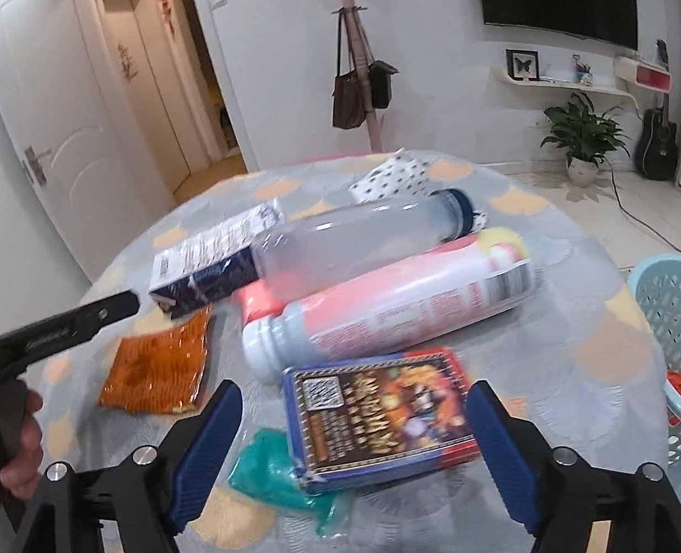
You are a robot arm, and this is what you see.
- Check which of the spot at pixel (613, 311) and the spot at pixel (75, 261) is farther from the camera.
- My answer is the spot at pixel (75, 261).
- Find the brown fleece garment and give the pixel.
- I can't tell, because I don't see any brown fleece garment.
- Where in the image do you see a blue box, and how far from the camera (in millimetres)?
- (380, 417), 139 millimeters
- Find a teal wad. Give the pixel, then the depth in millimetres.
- (269, 472), 134 millimeters
